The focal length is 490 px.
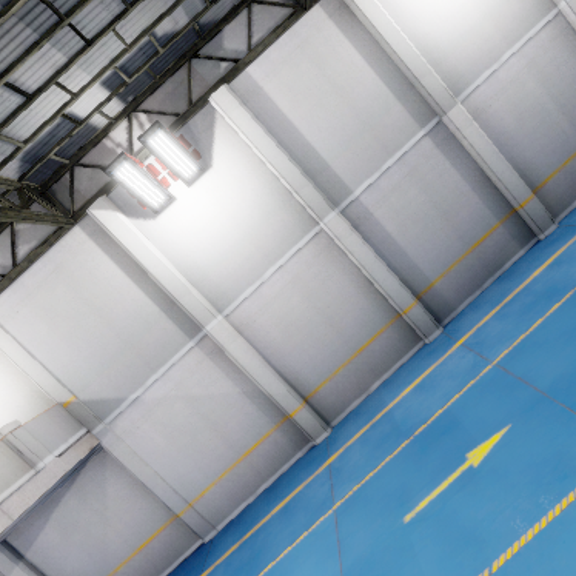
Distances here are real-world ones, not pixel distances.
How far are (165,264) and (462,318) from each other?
741cm

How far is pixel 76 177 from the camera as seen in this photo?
12602 millimetres

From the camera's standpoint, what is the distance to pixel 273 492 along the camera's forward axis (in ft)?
40.3

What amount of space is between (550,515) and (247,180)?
9.76 metres

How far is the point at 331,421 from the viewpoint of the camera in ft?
41.8

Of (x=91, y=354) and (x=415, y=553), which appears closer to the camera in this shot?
(x=415, y=553)

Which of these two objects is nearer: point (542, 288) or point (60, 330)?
point (542, 288)

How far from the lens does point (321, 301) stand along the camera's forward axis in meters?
12.5

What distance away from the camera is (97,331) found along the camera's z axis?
12.8 m

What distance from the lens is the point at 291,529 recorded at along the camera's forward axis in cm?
973

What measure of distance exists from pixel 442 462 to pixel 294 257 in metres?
6.54

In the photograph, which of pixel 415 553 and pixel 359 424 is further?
pixel 359 424

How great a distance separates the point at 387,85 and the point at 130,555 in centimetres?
1378

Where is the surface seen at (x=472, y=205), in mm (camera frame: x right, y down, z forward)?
(4732, -2101, 12157)

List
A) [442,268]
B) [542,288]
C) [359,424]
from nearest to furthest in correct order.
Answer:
[542,288], [359,424], [442,268]

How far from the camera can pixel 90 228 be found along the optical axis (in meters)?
12.6

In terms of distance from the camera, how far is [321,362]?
41.4ft

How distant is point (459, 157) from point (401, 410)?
21.3 feet

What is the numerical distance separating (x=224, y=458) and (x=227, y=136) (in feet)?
26.5

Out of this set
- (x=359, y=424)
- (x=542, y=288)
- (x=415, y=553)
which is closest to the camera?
(x=415, y=553)

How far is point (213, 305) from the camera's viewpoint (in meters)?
12.6

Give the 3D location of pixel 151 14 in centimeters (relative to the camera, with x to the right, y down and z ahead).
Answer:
(-255, -526, 1012)

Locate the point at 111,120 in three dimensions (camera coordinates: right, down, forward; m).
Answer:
(-4.02, -3.88, 12.28)
